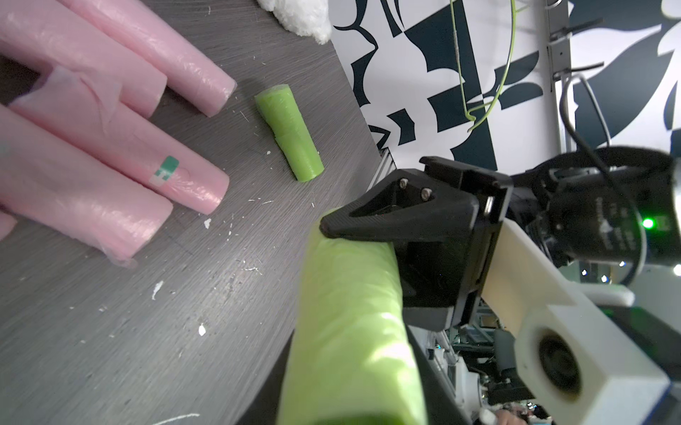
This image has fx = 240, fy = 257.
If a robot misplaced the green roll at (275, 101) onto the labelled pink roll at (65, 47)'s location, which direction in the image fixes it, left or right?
right
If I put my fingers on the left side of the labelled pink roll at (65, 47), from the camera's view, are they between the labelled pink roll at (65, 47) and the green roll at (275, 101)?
no
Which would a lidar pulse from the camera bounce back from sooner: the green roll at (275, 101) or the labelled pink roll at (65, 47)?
the labelled pink roll
